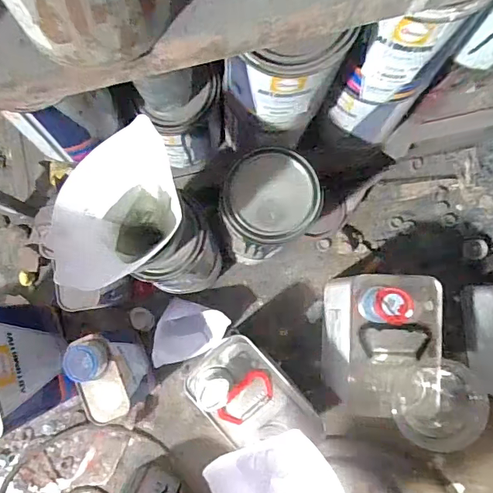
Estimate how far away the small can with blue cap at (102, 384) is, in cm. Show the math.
Edge pixels: (63, 373), (151, 373)
Actual size ≈ 13.0 cm
Size in the image = 151 - 63 = 88 px
Focal length ≈ 430 px
Depth = focal length · actual size / size in the image = 430 · 13.0 / 88 = 63.5 cm
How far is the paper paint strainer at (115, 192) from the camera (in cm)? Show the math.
Edge pixels: (146, 115), (56, 283)
Actual size ≈ 17.1 cm
Size in the image = √((146 - 56)² + (283 - 115)²) = 191 px
Depth = focal length · actual size / size in the image = 430 · 17.1 / 191 = 38.5 cm
